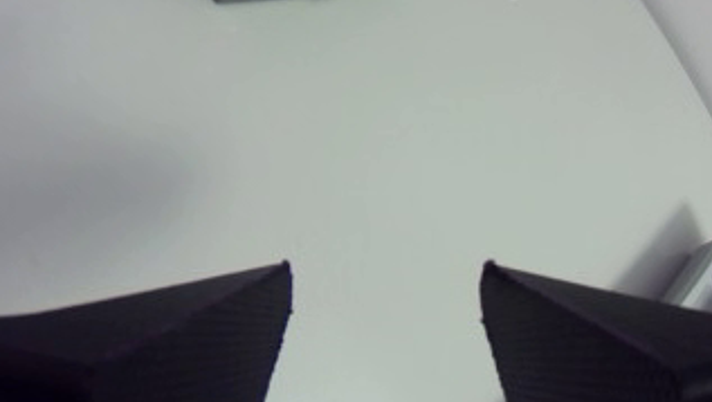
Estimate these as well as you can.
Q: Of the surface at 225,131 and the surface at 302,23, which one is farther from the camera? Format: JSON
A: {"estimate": "surface at 302,23"}
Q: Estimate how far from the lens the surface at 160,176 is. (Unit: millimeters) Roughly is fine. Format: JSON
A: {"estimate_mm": 228}
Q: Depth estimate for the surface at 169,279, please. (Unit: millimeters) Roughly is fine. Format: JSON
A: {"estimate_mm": 216}
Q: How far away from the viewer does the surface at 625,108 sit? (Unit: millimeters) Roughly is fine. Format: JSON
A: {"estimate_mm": 417}
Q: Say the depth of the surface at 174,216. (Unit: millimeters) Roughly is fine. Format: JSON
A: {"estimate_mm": 226}
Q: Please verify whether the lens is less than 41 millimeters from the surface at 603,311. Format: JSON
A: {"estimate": false}
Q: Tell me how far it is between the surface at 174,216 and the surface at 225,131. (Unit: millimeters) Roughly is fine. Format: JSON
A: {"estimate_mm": 52}
